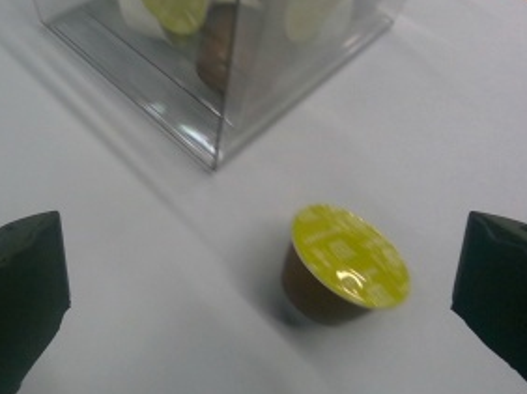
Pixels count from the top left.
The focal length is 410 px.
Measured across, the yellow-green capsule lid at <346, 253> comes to 5.1 cm.
